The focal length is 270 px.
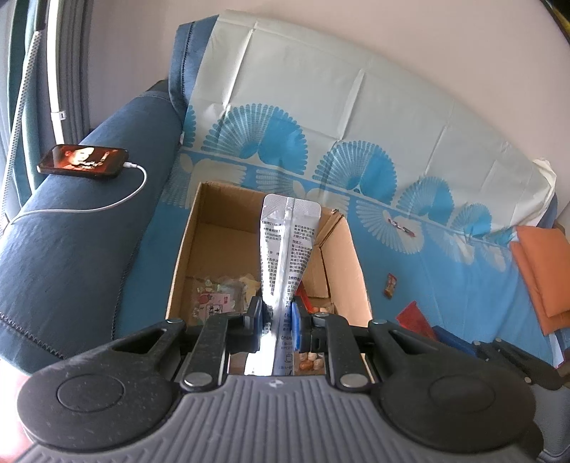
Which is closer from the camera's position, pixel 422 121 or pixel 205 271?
pixel 205 271

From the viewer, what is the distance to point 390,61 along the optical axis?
1.842ft

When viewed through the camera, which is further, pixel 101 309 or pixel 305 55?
pixel 305 55

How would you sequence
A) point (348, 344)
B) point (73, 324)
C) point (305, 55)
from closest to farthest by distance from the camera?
point (348, 344) < point (73, 324) < point (305, 55)

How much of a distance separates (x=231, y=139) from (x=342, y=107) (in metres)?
0.303

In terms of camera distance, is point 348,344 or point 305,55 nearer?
point 348,344

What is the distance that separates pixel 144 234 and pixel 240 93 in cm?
40.4

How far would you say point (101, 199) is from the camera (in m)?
0.334

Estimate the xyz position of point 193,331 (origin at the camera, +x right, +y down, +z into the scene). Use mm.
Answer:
(-31, 34, 90)

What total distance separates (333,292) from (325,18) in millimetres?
729

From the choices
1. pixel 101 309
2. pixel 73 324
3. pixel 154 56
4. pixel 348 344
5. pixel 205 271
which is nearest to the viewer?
pixel 348 344

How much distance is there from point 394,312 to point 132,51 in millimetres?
1101

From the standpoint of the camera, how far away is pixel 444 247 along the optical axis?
2.588 feet

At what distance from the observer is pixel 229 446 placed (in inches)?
1.52

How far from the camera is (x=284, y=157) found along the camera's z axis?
2.216 feet

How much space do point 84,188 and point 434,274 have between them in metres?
0.868

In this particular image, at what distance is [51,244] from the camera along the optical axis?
25.5 centimetres

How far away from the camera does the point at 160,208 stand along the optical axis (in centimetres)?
54.8

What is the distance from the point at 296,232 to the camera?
0.138 m

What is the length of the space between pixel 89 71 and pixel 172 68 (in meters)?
0.472

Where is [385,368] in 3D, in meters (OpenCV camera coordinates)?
(0.032, 0.038, 0.067)

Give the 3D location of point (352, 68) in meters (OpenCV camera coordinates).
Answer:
(0.192, -0.443, 0.573)

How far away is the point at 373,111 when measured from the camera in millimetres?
638
